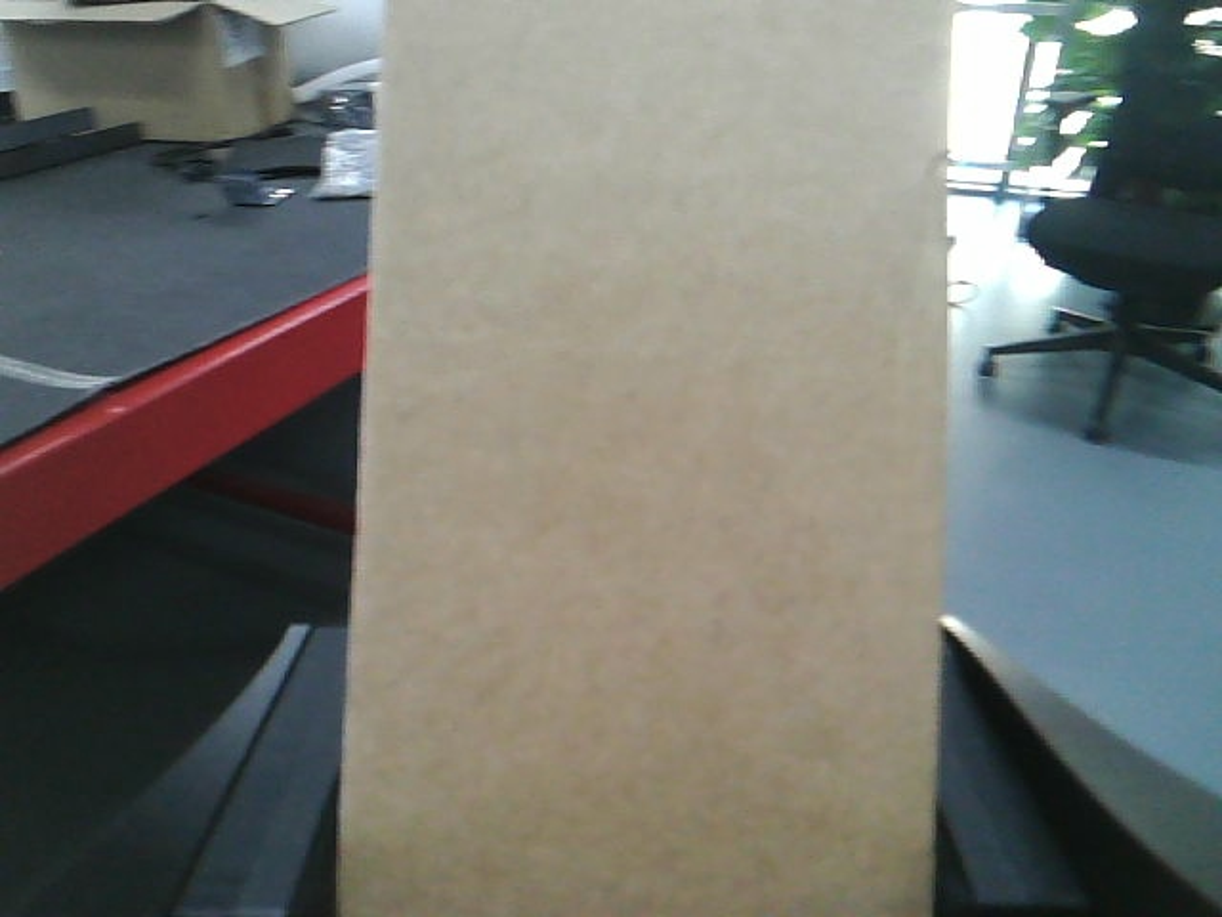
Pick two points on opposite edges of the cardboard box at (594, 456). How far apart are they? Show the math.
True size ≈ 4.9 cm
Endpoints: (362, 450), (944, 466)
Apparent size = √((944 − 362)² + (466 − 450)²) = 582 px
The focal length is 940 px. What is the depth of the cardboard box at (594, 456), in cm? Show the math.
Depth = focal length × true size ÷ apparent size = 940 × 4.9 ÷ 582 = 7.9 cm
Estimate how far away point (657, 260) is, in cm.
8.1
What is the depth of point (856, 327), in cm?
8.0
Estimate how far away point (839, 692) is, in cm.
7.9
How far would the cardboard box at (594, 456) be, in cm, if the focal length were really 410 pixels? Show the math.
Depth = focal length × true size ÷ apparent size = 410 × 4.9 ÷ 582 = 3.5 cm
